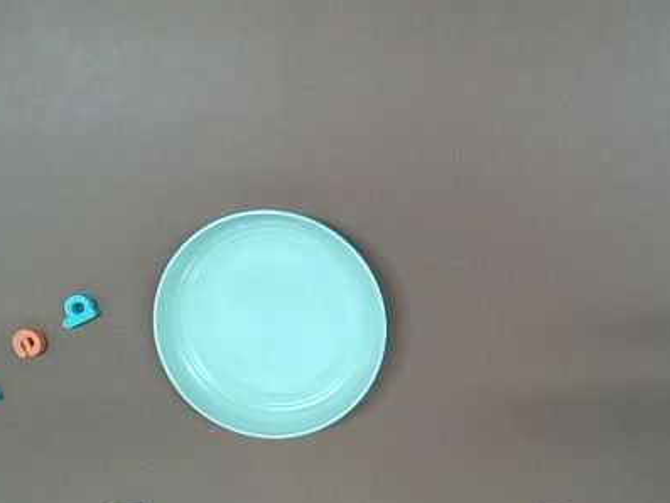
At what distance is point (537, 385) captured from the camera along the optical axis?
0.566m

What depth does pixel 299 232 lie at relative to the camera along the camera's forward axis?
22.07 inches

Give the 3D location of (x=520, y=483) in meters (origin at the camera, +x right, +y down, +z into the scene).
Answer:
(0.171, 0.214, 0.580)

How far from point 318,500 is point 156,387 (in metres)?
0.183

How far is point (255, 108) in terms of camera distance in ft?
1.834

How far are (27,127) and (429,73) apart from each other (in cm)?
34.4

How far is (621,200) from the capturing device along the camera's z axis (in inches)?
21.12

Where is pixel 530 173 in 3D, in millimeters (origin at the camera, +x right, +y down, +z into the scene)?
(165, -66, 542)

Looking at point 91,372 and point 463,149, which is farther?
point 91,372

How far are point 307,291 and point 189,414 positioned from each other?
6.41 inches

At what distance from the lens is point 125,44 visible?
1.846 feet

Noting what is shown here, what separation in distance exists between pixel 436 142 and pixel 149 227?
0.845 ft

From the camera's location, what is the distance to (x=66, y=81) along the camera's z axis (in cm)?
57.3

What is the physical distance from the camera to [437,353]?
57.2 cm

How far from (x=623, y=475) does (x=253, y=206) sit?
412mm

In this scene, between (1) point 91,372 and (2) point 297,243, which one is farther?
(1) point 91,372

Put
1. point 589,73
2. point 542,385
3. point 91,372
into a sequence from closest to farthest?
point 589,73
point 542,385
point 91,372

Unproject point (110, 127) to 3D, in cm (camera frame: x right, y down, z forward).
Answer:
(-18.9, -10.4, 57.4)

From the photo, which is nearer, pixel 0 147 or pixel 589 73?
pixel 589 73

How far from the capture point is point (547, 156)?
1.766 feet

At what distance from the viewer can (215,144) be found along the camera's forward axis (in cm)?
56.7

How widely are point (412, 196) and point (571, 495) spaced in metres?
0.312

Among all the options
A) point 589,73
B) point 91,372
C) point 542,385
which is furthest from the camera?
point 91,372
